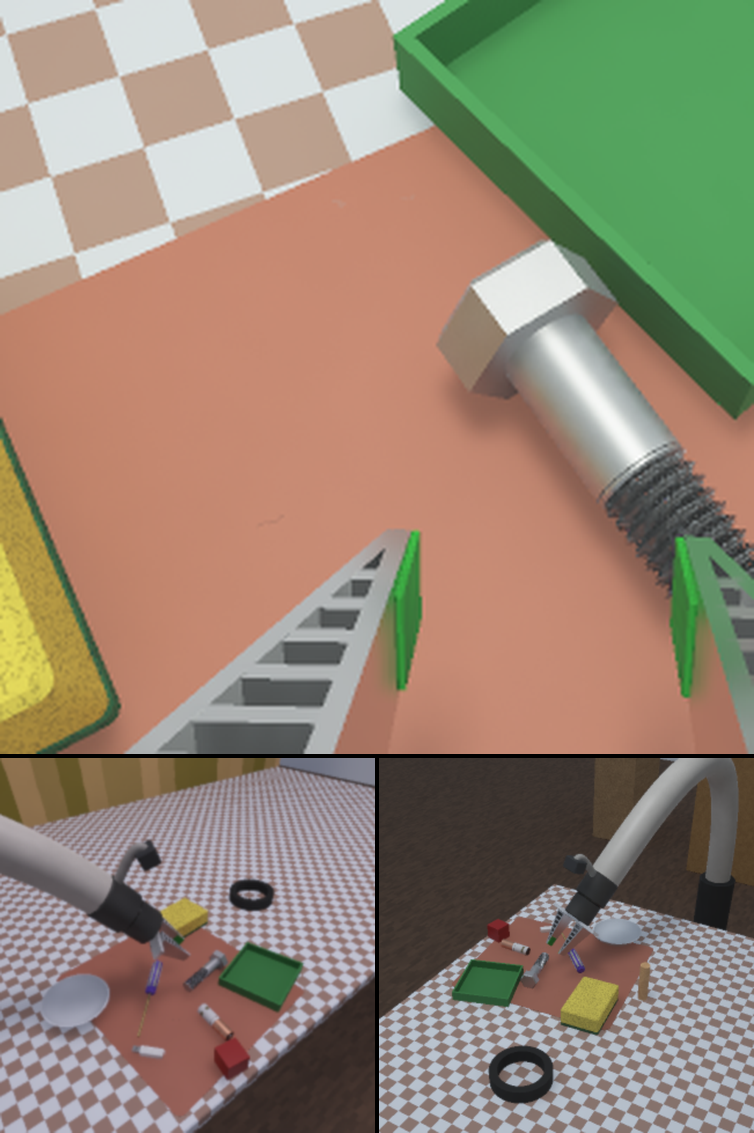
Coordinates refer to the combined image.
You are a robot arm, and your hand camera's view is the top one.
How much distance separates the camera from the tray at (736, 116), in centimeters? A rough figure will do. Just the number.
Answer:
25
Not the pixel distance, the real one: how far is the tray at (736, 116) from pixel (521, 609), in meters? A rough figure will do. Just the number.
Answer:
0.13
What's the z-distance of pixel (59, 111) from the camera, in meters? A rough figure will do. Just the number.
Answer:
0.28
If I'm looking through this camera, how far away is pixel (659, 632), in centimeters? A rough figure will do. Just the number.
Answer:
21
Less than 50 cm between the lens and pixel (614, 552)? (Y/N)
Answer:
Y.
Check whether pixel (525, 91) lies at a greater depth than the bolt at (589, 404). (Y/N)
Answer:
Y.
